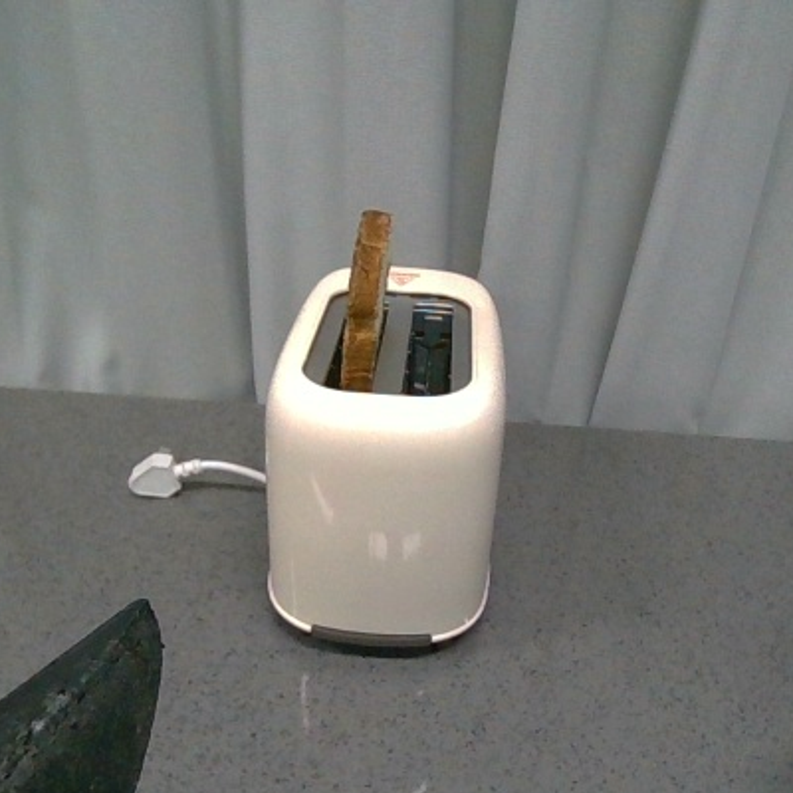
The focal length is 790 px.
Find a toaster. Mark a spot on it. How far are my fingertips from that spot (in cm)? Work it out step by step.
Where the fingertips would meet: pixel (491, 631), depth ≈ 10.2 cm
Toaster: pixel (381, 470), depth ≈ 39.2 cm
Forward = object depth - fingertip depth = 39.2 - 10.2 = 29.0 cm
Right of the fingertips ≈ -2.5 cm
Down from the fingertips ≈ -2.7 cm
Distance = sqrt(forward^2 + right^2 + down^2) = sqrt(29.0^2 + (-2.5)^2 + (-2.7)^2) = 29.2 cm
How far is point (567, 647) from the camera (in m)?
0.483
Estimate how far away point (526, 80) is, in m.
0.549
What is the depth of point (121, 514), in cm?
57.5
